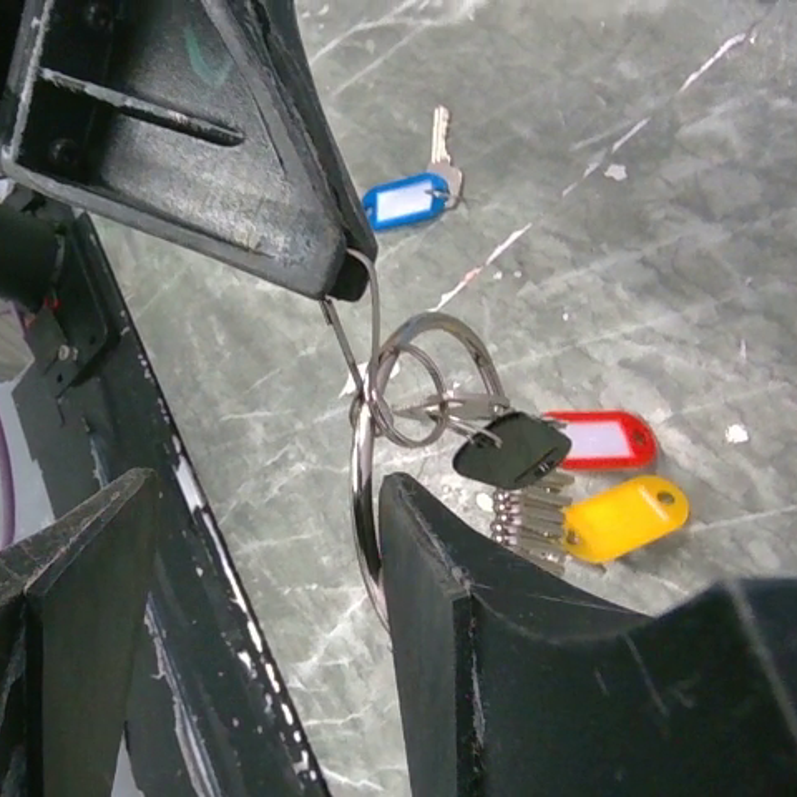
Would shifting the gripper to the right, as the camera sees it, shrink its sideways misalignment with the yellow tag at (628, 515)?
Yes
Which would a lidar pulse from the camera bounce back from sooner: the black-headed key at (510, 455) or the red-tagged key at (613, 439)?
The black-headed key
